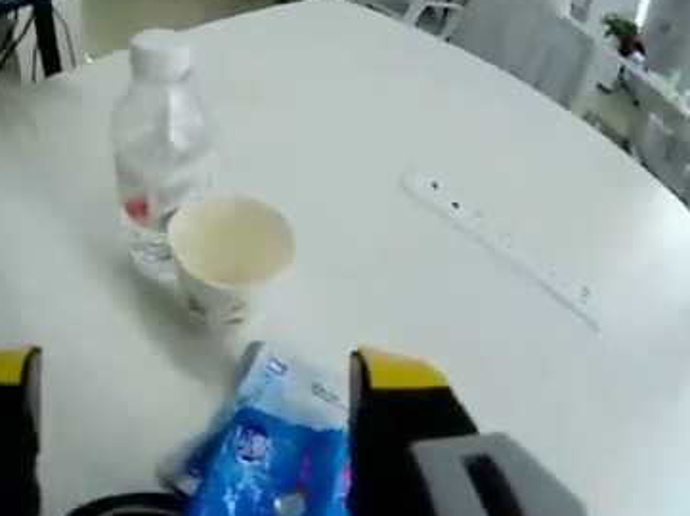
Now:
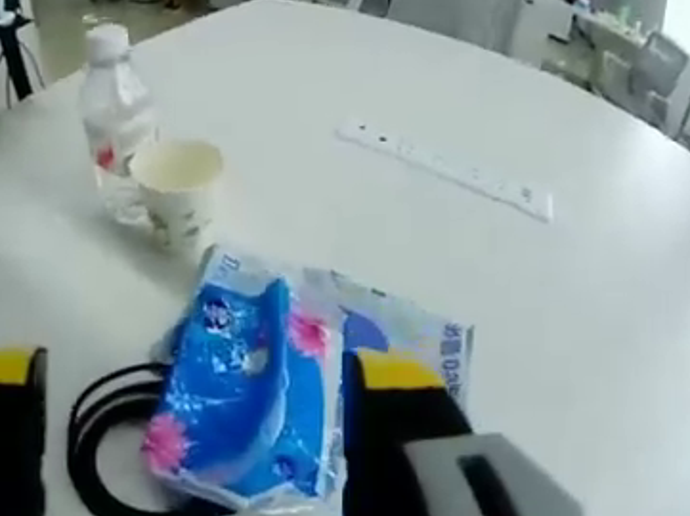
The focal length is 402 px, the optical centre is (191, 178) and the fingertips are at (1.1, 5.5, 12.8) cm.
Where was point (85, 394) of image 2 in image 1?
[78, 515]
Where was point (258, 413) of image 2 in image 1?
out of view
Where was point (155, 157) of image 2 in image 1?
[201, 221]
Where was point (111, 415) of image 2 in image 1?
out of view
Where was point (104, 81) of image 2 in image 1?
[151, 103]
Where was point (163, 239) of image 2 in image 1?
[197, 320]
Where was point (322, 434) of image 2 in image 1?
out of view
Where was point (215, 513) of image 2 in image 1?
out of view
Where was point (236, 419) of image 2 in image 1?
out of view
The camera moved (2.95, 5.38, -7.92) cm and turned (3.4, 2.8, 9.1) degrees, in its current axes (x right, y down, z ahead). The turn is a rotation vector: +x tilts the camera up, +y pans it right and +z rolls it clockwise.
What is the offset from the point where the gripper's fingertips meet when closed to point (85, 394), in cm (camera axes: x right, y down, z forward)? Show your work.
Match in image 1: (78, 515)
Lens distortion: too large to triangulate
Depth by eye ≈ 21.5 cm
Right of the camera ≈ -6.6 cm
Down from the camera ≈ 13.3 cm
From the fingertips = (right, down, depth) - fingertips = (-6.6, 13.3, 21.5) - (1.1, 5.5, 12.8) = (-7.7, 7.8, 8.7) cm
Is that point where the fingertips would close? no
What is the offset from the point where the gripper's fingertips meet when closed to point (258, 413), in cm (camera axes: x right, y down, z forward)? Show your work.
Match in image 1: out of view, so can't triangulate
Depth by eye ≈ 18.6 cm
Right of the camera ≈ 3.6 cm
Down from the camera ≈ 12.6 cm
From the fingertips = (right, down, depth) - fingertips = (3.6, 12.6, 18.6) - (1.1, 5.5, 12.8) = (2.5, 7.1, 5.8) cm
Is that point where the fingertips would close? no
